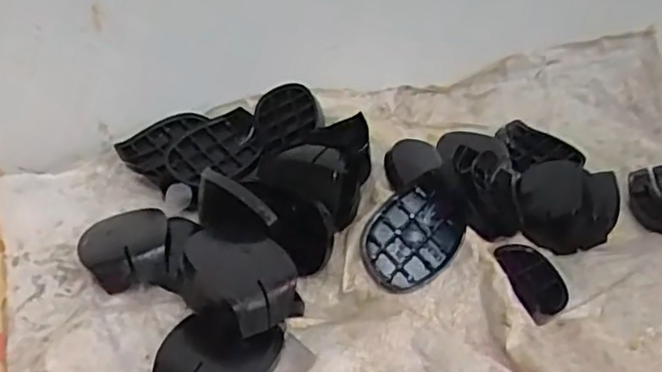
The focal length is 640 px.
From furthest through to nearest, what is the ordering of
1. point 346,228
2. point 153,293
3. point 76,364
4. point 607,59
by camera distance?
1. point 607,59
2. point 346,228
3. point 153,293
4. point 76,364

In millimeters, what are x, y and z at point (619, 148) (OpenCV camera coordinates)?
(435, -57, 960)

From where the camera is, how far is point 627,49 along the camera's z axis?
100.5 centimetres

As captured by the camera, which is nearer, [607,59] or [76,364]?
[76,364]

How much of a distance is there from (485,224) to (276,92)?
0.306 meters

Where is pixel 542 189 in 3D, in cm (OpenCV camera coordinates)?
(26.3, 0.4, 79.1)

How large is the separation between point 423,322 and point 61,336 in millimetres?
308

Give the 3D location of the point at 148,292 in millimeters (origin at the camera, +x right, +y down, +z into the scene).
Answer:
(-172, 100, 599)

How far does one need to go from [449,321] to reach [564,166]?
0.314 m

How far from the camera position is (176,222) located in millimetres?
685

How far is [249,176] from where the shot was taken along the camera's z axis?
723 mm

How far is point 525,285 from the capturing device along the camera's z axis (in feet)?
2.193

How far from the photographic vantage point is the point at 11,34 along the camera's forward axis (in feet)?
2.360

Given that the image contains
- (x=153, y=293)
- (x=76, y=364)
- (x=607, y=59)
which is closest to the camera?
(x=76, y=364)

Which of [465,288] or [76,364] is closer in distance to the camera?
[76,364]

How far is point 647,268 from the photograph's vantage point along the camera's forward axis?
28.22 inches

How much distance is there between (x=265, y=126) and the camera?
0.791m

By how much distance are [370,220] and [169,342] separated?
22.9cm

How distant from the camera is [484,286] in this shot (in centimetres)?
62.1

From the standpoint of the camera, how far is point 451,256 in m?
0.647

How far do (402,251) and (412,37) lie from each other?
54.9 centimetres

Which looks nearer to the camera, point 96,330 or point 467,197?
point 96,330

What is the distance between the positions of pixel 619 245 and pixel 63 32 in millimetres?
696
